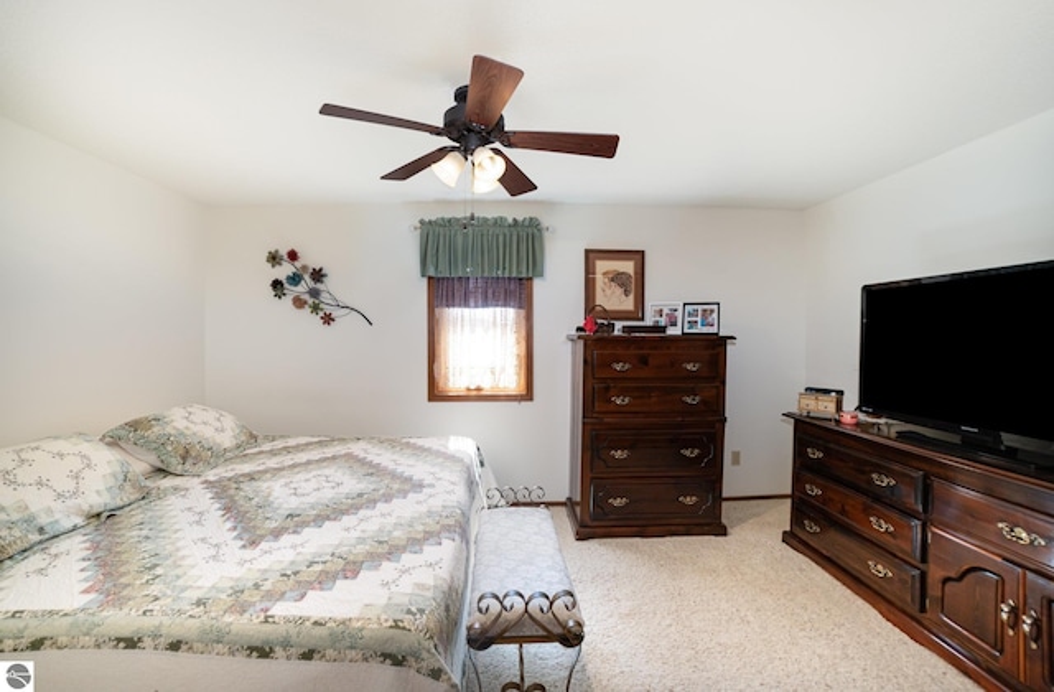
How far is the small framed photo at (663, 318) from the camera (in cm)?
317.2
